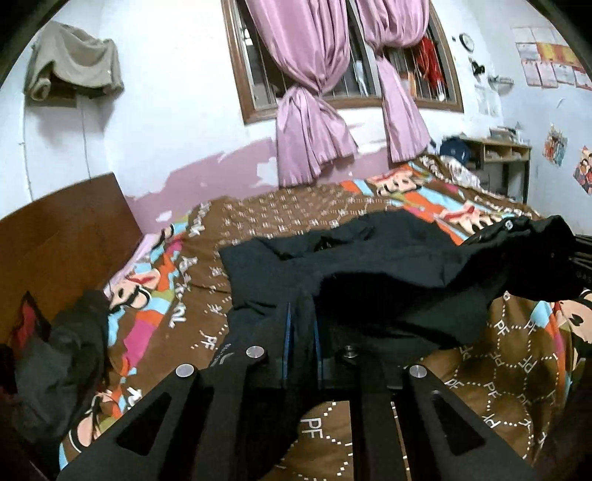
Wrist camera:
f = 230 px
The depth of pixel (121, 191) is 109 centimeters.
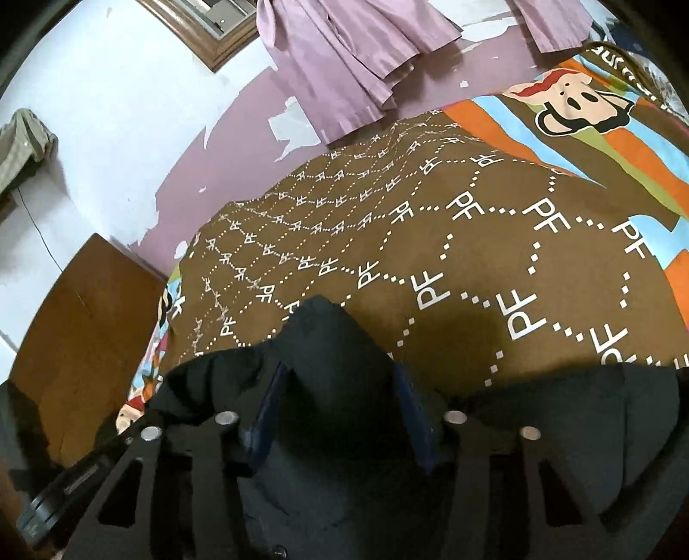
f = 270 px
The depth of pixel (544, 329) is 12 centimeters.
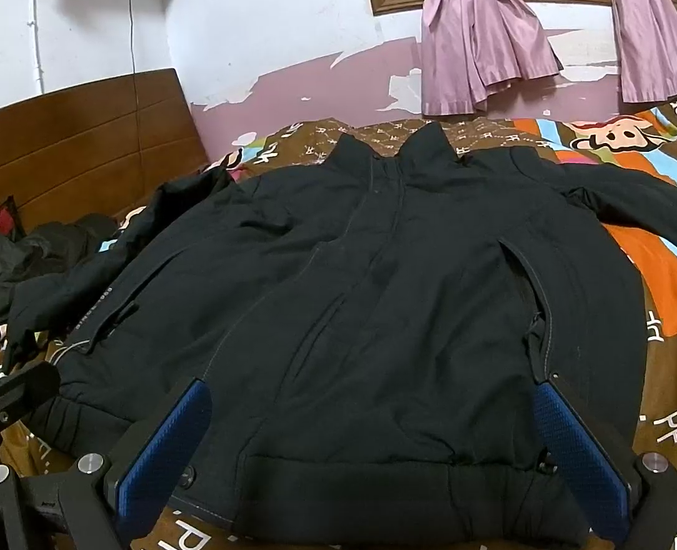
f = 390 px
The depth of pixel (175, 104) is 137 centimeters.
